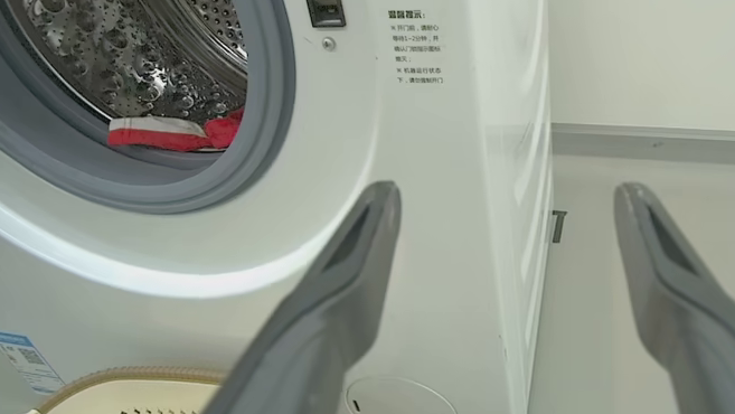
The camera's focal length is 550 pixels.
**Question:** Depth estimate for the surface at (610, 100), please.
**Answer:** 84.0 centimetres

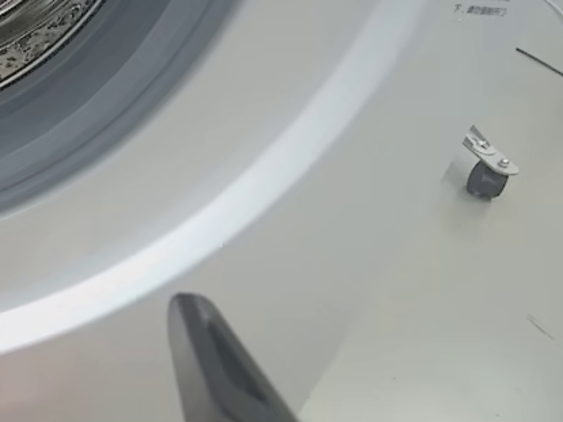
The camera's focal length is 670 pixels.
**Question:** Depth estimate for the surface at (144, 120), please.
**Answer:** 27.3 centimetres

